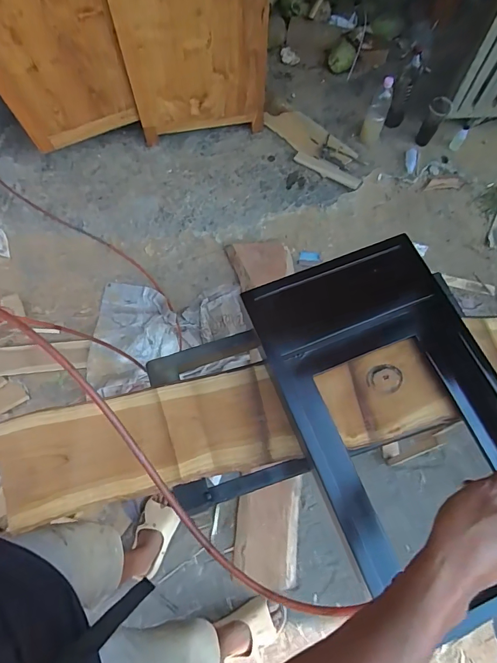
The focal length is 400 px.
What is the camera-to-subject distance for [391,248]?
2.157 ft

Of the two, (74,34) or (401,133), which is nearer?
(74,34)

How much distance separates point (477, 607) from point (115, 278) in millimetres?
1361

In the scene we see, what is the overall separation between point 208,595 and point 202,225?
1.227 m

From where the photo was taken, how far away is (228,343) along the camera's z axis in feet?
2.190

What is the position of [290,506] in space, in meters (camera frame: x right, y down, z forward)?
(0.133, 0.552, 1.249)

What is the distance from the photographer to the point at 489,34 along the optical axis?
4.125ft

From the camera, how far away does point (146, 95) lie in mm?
1369

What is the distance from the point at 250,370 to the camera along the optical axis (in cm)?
63.4

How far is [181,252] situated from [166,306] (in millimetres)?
223

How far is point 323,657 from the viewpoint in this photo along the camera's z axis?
304 millimetres

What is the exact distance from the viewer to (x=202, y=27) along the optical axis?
3.961 feet

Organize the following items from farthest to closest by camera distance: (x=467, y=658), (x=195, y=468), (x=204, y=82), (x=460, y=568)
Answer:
1. (x=204, y=82)
2. (x=467, y=658)
3. (x=195, y=468)
4. (x=460, y=568)

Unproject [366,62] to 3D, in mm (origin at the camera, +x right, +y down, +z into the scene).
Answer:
(504, -1147, 1688)

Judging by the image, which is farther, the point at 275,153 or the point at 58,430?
the point at 275,153

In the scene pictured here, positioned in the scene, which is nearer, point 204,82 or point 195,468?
point 195,468

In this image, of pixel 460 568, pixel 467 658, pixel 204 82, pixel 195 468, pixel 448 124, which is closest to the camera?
pixel 460 568

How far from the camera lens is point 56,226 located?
59.10 inches

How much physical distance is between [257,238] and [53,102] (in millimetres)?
810

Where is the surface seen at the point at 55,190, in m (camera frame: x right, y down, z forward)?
(-0.735, -0.540, 1.511)

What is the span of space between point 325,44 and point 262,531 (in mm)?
1945

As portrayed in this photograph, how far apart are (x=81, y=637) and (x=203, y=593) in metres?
0.871

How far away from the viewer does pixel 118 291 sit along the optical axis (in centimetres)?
146.4
